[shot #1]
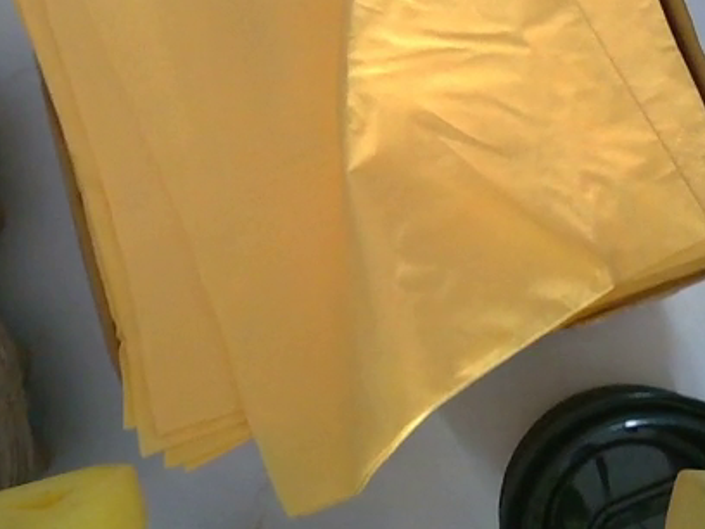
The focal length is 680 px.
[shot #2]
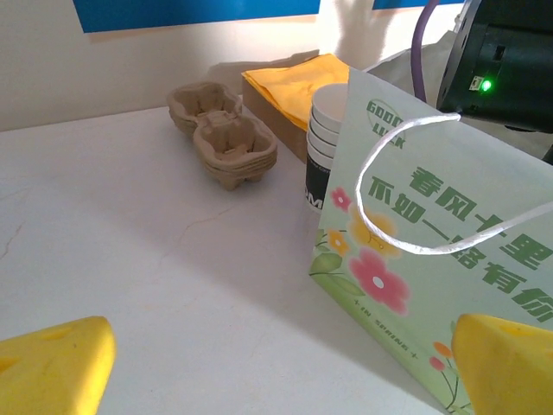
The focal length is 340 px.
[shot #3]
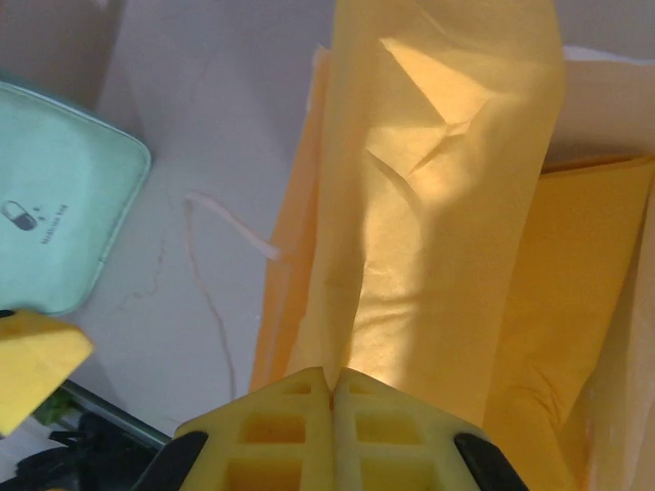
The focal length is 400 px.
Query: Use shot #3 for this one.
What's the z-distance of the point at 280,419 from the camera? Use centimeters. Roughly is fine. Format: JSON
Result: {"value_cm": 7}
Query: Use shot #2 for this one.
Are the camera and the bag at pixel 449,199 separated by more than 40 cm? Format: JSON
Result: {"value": false}
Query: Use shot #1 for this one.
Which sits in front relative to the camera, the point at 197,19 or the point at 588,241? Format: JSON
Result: {"value": "point at 588,241"}
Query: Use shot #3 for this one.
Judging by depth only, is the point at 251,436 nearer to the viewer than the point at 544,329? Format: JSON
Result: {"value": true}
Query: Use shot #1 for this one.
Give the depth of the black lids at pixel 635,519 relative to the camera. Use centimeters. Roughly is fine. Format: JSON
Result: {"value_cm": 20}
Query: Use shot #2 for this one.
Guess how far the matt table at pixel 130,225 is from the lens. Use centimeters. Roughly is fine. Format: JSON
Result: {"value_cm": 44}
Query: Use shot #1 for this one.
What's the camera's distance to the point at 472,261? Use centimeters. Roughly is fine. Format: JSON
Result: {"value_cm": 18}
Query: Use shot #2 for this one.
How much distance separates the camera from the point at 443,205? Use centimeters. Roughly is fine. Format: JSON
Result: {"value_cm": 21}
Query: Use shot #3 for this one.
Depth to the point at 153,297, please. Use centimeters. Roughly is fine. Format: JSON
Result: {"value_cm": 50}
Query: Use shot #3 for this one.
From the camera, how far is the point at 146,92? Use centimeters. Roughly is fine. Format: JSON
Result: {"value_cm": 56}
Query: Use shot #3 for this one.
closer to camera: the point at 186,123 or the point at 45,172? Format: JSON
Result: {"value": "point at 45,172"}
